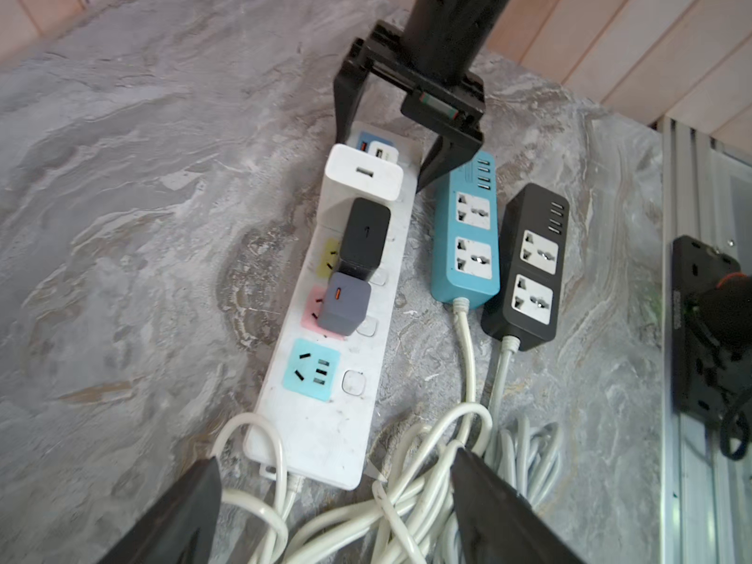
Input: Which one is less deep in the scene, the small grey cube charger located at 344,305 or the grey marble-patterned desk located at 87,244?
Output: The small grey cube charger is closer to the camera.
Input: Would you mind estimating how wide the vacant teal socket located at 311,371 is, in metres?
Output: About 0.034 m.
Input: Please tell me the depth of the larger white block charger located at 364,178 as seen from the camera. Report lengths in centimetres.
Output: It's roughly 22.1 cm from the lens.
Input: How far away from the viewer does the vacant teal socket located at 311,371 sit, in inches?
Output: Roughly 8.7 in.
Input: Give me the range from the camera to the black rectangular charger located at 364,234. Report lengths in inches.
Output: Somewhere near 8.4 in.
